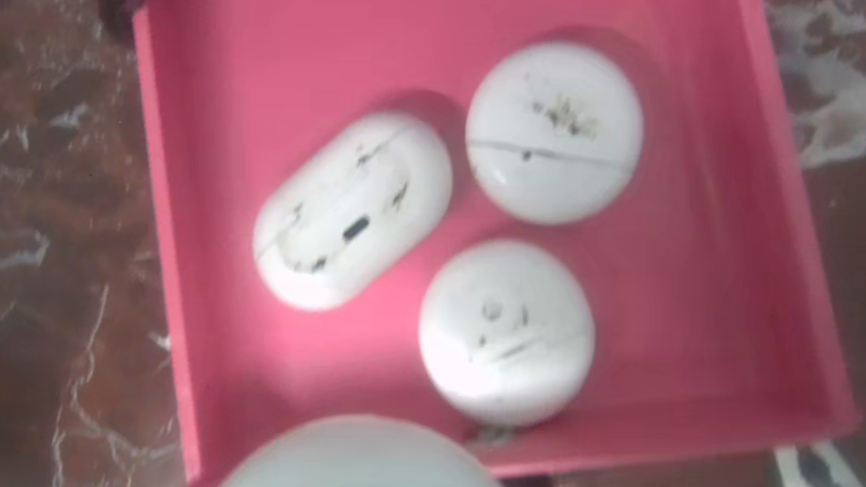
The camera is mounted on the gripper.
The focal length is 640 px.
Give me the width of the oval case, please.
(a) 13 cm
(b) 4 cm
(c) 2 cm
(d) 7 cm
(b)
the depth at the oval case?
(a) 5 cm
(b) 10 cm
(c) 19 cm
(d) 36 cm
(c)
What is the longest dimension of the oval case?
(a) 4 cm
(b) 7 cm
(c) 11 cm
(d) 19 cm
(b)
